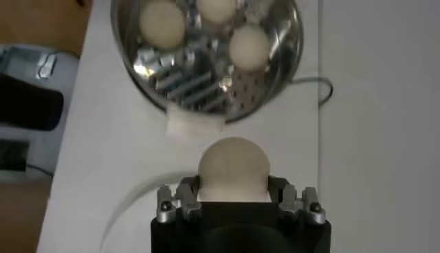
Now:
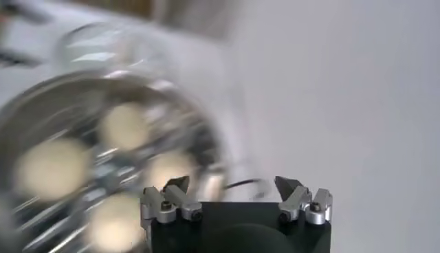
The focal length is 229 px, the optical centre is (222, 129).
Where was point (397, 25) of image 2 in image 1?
out of view
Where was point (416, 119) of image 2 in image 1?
out of view
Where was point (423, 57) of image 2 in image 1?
out of view
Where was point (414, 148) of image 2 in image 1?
out of view
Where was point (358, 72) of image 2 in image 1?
out of view
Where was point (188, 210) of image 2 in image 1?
on the gripper
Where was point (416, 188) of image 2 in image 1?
out of view
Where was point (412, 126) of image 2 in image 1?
out of view
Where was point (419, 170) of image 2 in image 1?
out of view
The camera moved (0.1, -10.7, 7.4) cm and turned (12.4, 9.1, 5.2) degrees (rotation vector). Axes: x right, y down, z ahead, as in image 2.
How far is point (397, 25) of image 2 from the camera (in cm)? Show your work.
In image 1: out of view, so can't triangulate
Depth ~ 35.0 cm
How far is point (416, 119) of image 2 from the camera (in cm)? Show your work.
In image 1: out of view, so can't triangulate
Depth ~ 31.5 cm
